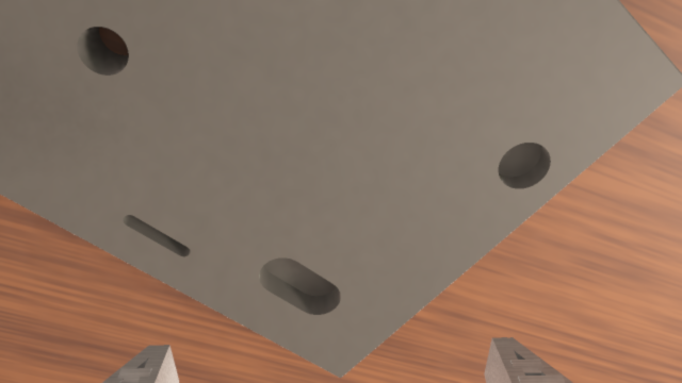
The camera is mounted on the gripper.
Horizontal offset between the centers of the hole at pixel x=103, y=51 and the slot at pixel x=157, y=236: 0.061 metres
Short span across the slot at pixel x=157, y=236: 0.005 metres
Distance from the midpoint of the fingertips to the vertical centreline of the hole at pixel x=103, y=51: 0.081 metres
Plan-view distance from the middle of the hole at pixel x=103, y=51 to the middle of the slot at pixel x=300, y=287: 0.099 metres
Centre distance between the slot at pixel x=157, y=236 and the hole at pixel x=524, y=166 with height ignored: 0.120 metres
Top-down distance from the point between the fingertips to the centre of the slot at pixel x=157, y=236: 0.054 metres
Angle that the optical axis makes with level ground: 59°
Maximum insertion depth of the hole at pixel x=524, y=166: 0.008 metres
